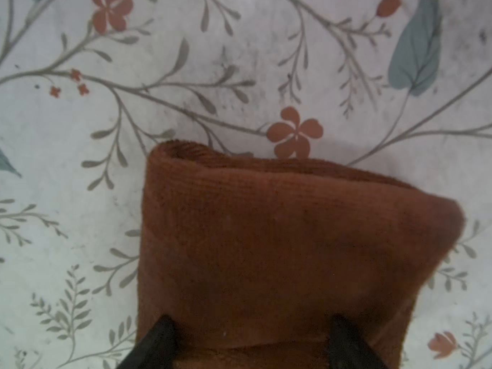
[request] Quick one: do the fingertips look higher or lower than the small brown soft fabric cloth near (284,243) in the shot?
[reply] Lower.
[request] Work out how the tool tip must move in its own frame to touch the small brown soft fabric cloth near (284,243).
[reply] 1 cm to the right, 4 cm up, 1 cm forward.
